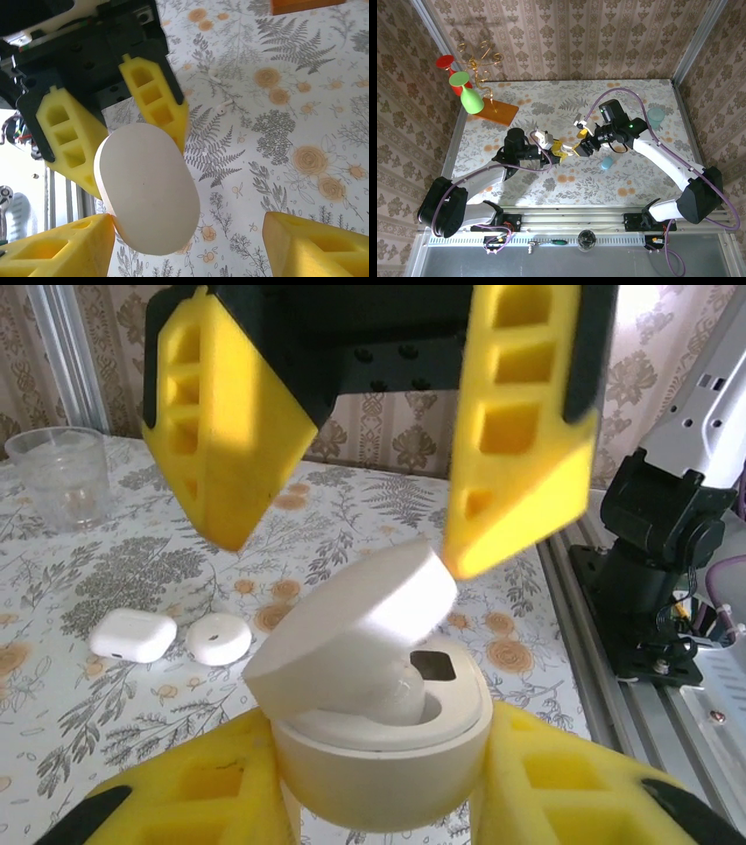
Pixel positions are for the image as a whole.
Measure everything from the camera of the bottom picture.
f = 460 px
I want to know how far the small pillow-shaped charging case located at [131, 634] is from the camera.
341 millimeters.

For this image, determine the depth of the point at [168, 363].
119 millimeters.

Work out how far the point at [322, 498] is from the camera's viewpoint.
589 millimeters.

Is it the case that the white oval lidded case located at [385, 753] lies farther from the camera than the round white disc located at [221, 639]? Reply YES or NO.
NO.

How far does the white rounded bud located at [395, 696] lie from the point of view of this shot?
68 millimeters.

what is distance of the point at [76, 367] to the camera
691 millimeters.

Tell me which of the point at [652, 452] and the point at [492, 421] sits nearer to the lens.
The point at [492, 421].

